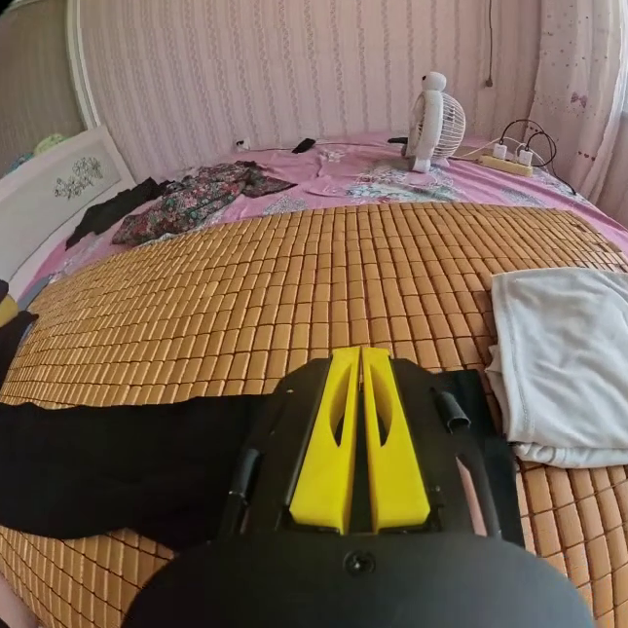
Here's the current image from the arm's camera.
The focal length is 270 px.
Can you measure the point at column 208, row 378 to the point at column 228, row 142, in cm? 170 cm
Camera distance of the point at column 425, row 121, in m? 0.63 m
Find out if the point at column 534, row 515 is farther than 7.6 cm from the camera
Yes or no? yes
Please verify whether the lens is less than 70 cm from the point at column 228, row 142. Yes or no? no
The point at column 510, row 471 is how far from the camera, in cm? 16 cm
